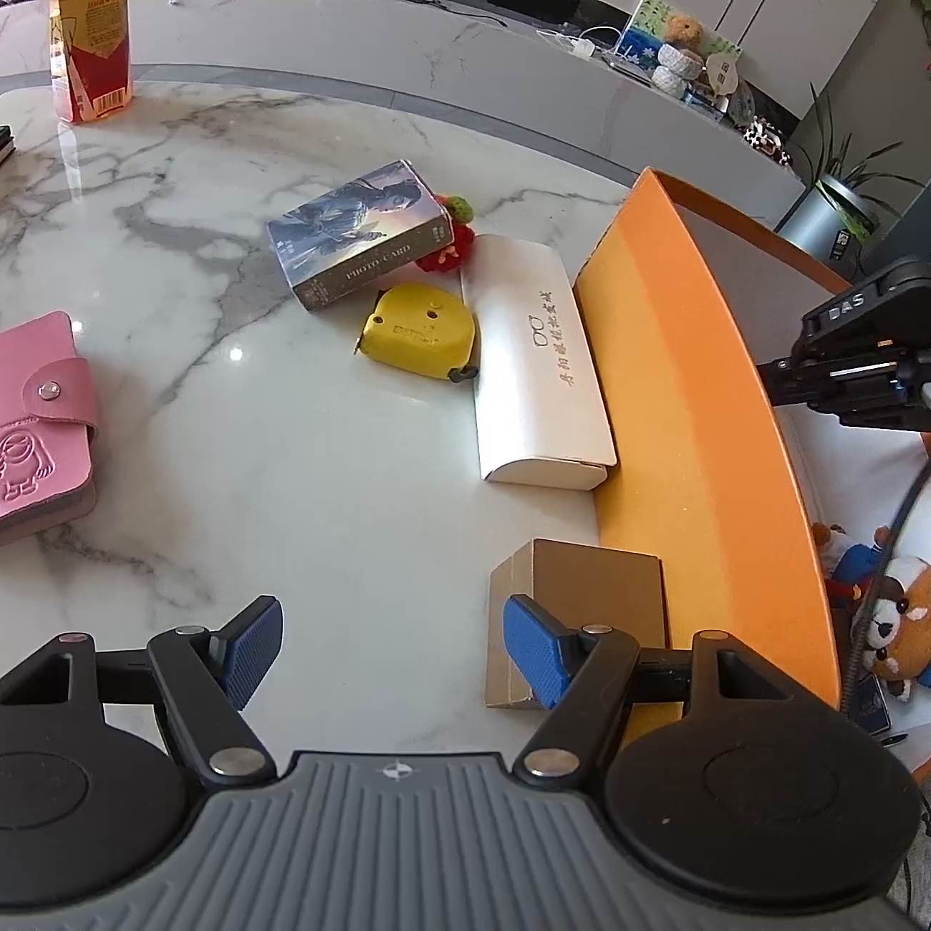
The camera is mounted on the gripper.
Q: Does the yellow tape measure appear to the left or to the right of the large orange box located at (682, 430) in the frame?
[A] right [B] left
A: [B]
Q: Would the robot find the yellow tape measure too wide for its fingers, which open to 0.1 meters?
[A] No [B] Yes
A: [A]
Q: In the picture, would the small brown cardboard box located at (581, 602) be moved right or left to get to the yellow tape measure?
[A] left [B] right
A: [A]
